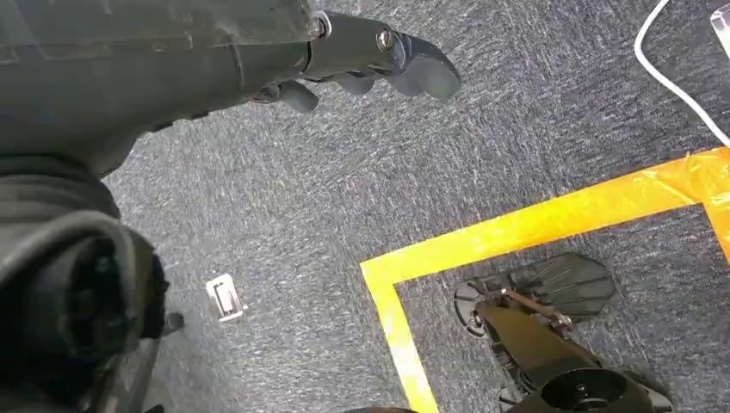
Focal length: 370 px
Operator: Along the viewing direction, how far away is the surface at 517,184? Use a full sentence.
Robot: Along the camera's viewing axis, the surface at 517,184 is 40.9 centimetres out.
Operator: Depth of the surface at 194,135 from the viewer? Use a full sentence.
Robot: From the lens, the surface at 194,135 is about 65.4 centimetres away.
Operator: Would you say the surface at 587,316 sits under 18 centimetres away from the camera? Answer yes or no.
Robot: No.
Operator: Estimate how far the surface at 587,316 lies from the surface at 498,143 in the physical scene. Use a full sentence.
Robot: distance from the surface at 498,143 to the surface at 587,316 is roughly 20.5 centimetres
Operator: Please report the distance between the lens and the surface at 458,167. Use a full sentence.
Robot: From where the picture was taken, the surface at 458,167 is about 43.8 centimetres away.
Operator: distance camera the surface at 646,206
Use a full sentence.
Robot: The camera sees the surface at 646,206 at a depth of 35.6 centimetres.
